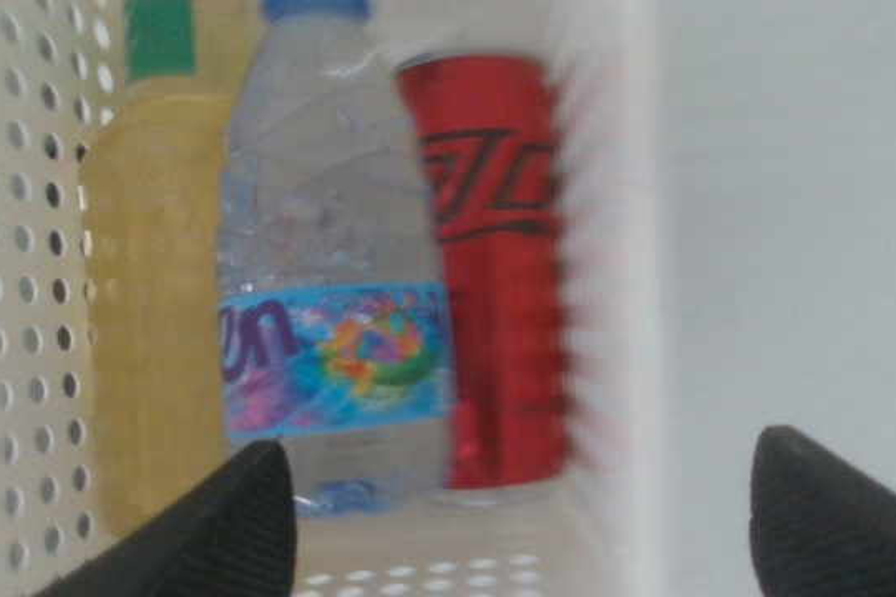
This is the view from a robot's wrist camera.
Robot, is the glossy red can near [493, 266] under 7 cm from your finger tips? Format: JSON
Answer: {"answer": false}
